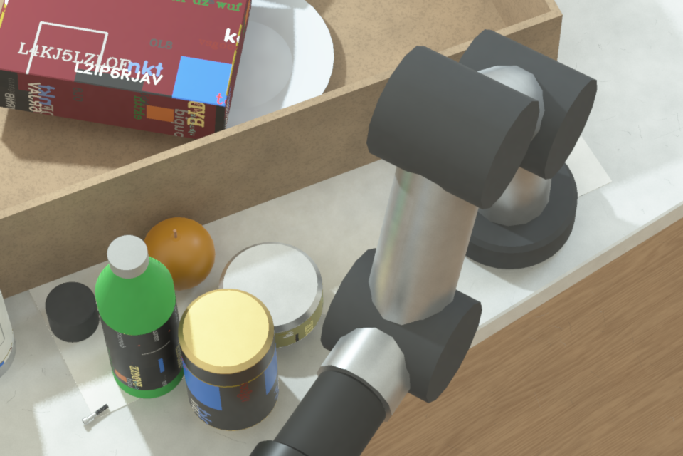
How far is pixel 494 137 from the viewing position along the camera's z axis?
157.0 cm

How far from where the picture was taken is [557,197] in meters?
1.87

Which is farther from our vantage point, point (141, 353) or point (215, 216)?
point (215, 216)

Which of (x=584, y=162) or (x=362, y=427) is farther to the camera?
(x=584, y=162)

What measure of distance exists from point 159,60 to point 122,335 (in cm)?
27.6

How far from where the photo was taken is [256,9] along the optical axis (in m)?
2.00

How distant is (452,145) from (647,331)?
3.675 ft

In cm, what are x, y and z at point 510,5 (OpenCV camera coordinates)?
(14.7, -19.4, 196.8)

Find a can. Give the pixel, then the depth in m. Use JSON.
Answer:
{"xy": [229, 359], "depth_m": 1.718}

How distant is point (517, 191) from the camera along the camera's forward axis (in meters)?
1.81

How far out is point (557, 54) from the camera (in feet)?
6.28

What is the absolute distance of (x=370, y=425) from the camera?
5.513ft

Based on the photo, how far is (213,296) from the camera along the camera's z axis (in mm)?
1746

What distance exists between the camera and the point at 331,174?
1925mm

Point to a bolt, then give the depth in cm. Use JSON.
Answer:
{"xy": [94, 415], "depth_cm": 181.2}

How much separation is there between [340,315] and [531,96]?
0.22 meters

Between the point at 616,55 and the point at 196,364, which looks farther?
the point at 616,55

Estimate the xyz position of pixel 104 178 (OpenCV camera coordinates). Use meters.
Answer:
(-0.188, -0.039, 1.790)

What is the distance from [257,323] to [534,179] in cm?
25.7
